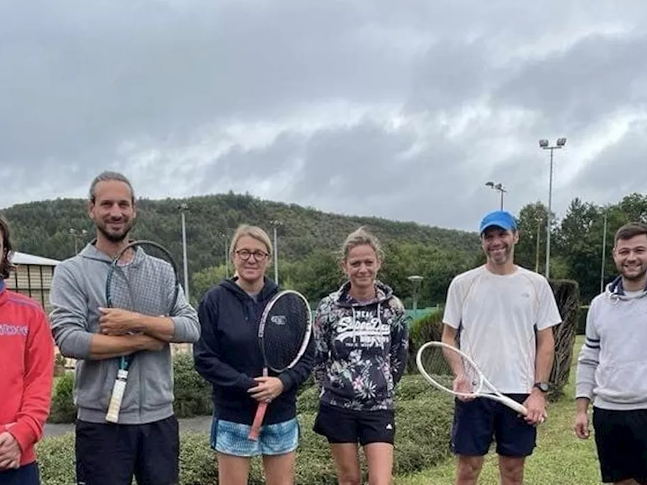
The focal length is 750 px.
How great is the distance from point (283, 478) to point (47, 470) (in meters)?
2.47

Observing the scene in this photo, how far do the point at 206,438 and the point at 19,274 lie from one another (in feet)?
63.8

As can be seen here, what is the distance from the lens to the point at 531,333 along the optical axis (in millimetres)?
4874

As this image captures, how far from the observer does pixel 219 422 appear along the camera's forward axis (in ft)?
14.6

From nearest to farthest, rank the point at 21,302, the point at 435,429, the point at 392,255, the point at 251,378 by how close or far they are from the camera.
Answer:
the point at 21,302 → the point at 251,378 → the point at 435,429 → the point at 392,255

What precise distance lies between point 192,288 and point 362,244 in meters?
67.0

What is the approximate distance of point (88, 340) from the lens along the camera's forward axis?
3.65 m

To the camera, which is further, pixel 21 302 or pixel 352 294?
pixel 352 294

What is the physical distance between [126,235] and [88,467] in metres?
1.19

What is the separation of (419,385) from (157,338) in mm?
8791

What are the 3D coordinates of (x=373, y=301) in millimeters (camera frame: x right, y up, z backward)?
(322, -382, -4901)

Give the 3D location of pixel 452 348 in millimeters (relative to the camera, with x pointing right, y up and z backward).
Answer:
(824, -682, -4906)

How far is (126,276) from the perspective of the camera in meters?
3.90

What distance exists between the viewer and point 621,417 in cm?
465

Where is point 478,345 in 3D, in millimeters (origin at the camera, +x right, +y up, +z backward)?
(993, -658, -4899)

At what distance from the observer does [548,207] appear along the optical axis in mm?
46269

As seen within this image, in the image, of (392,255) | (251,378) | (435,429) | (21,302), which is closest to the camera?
(21,302)

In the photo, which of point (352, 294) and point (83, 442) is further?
point (352, 294)

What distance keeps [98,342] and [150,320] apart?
28 cm

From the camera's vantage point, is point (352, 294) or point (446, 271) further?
point (446, 271)

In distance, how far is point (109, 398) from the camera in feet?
12.3

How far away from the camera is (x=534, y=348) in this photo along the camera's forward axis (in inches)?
194

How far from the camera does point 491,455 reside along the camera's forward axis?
875 centimetres
